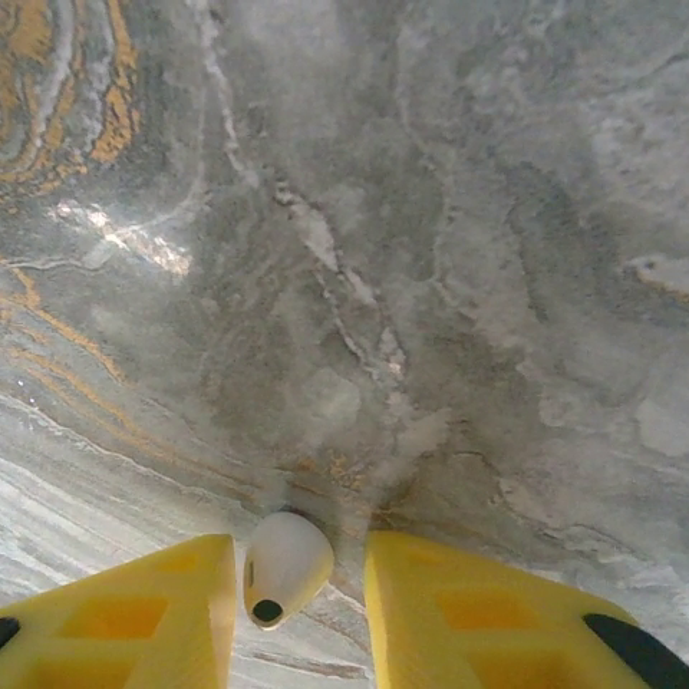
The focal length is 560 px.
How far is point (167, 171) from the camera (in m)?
0.062
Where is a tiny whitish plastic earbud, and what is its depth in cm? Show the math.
Position in the image: (290, 556)
Edges: (244, 602), (318, 528)
Span in pixels = √((318 − 244)² + (602 − 528)²) = 105 px
Physical span ≈ 1.6 cm
Distance from the camera = focal length × physical span / span in pixels = 560 × 1.6 / 105 = 8.5 cm
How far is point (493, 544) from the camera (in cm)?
8.7
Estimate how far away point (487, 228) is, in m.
0.060
